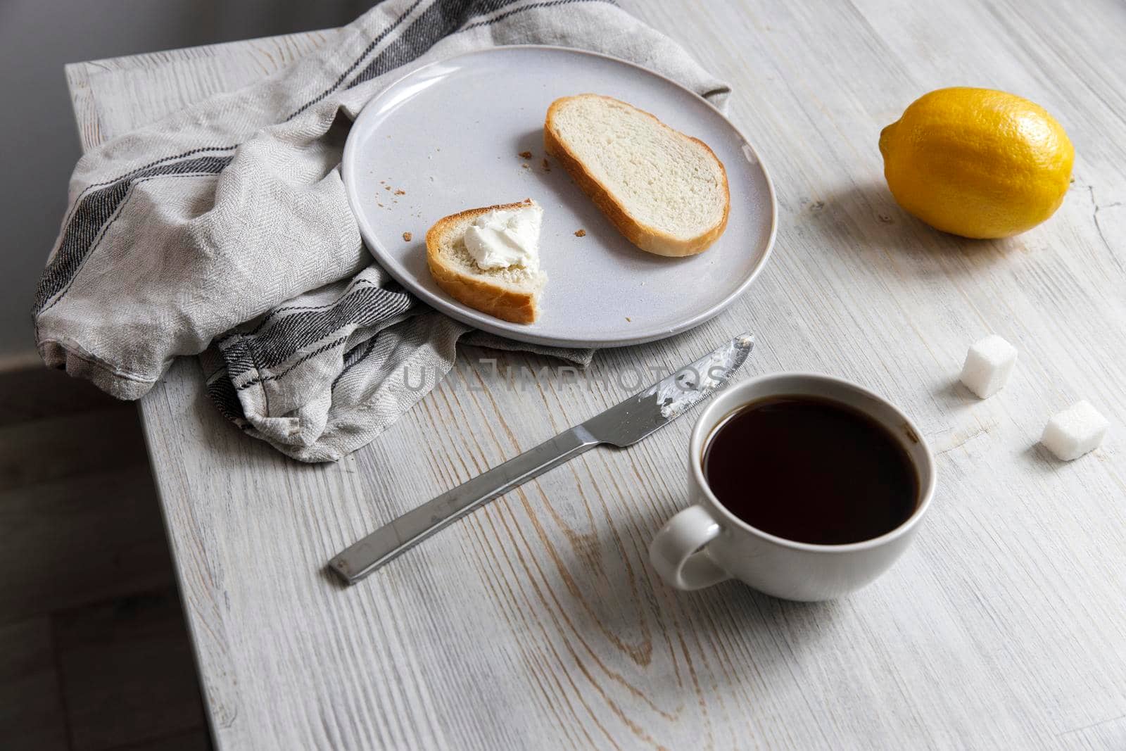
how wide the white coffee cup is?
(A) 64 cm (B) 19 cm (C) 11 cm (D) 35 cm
C
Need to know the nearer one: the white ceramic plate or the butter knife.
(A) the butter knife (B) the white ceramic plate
A
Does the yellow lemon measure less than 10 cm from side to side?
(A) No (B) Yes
B
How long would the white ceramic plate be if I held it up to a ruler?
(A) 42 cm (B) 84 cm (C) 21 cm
C
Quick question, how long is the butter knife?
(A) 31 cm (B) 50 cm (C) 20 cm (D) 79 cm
C
